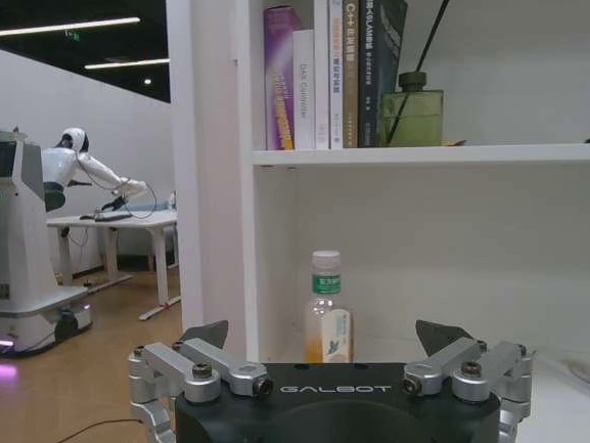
Give me the depth of the surface at column 52, row 107. No need to be exact. About 411 centimetres
The surface at column 11, row 260 or the surface at column 384, row 23, farther from camera? The surface at column 11, row 260
I'd like the distance from the camera to the surface at column 29, row 188. No need to be exact. About 245 centimetres
For this image, determine the depth of the surface at column 418, row 73. No need to be exact. About 59 centimetres
How much distance separates the camera from the surface at column 297, row 289? No need to be exact. About 80 centimetres
What's the range from the camera to the surface at column 513, row 135? No need to be exact. About 68 centimetres
